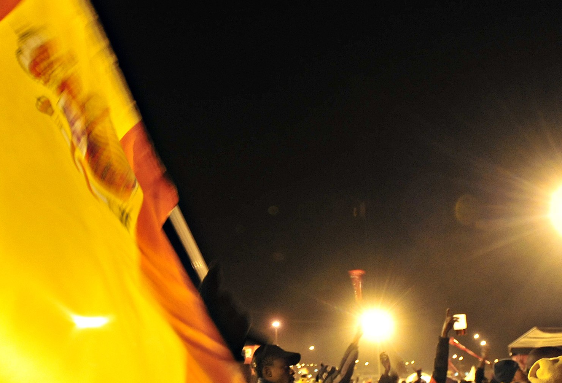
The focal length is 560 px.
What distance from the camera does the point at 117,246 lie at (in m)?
2.19

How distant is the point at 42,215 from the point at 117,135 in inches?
31.6

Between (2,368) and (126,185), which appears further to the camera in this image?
(126,185)

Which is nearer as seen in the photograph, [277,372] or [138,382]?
[138,382]

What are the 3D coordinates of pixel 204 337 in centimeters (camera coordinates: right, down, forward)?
(-37, 71, 263)

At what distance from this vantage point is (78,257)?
192cm

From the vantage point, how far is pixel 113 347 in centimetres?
187

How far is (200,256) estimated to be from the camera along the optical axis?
3524mm

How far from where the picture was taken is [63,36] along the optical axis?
2.35 metres

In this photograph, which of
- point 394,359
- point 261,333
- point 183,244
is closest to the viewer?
point 183,244

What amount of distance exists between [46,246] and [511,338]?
4499cm

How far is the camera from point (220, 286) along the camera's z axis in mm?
3370

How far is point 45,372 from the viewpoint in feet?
5.30

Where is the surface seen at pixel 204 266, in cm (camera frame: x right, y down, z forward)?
(-52, 51, 373)

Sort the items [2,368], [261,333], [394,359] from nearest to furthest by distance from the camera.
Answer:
[2,368] → [261,333] → [394,359]

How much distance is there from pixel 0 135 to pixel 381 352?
9.69 meters

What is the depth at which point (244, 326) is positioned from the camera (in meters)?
3.26

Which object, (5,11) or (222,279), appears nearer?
(5,11)

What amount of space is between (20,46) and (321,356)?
258 feet

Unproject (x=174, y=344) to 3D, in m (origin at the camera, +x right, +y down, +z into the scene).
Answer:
(-0.45, 0.65, 2.29)

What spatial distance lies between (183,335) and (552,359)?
249 cm

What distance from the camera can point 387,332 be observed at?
76.4ft

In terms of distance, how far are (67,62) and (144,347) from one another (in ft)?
4.10
